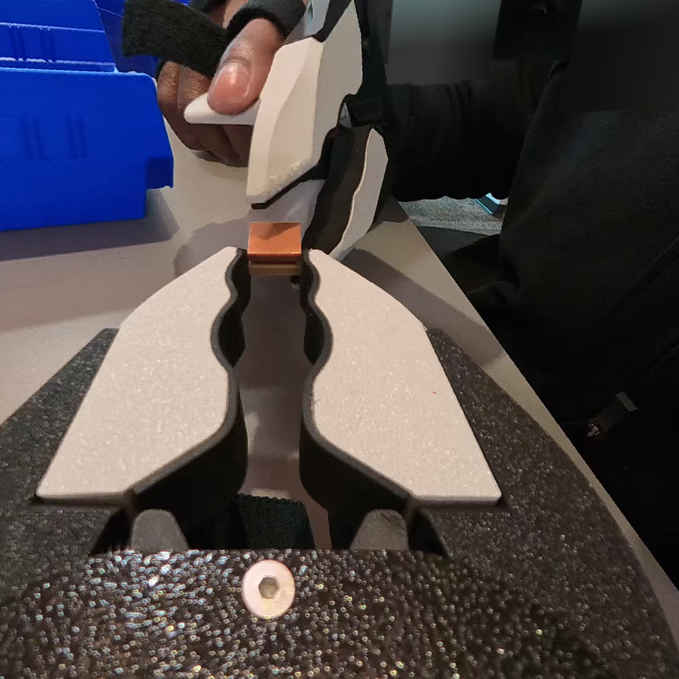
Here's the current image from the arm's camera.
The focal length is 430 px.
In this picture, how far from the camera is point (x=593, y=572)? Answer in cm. 6.3
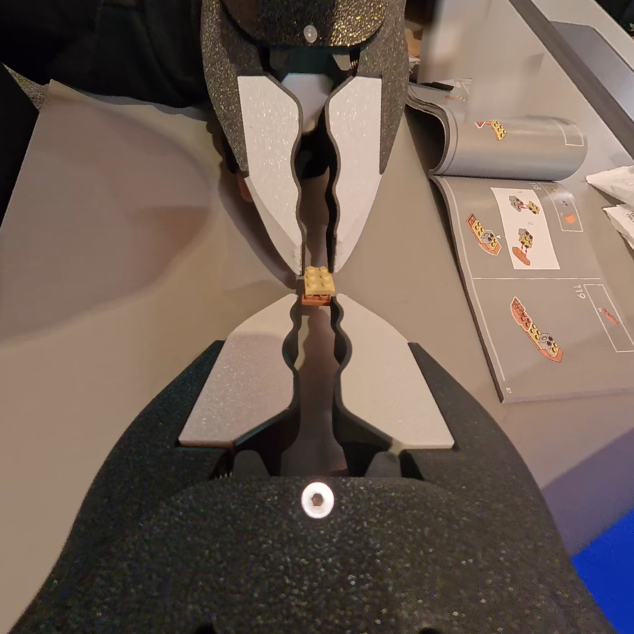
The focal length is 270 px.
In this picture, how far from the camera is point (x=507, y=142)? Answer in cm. 21.5
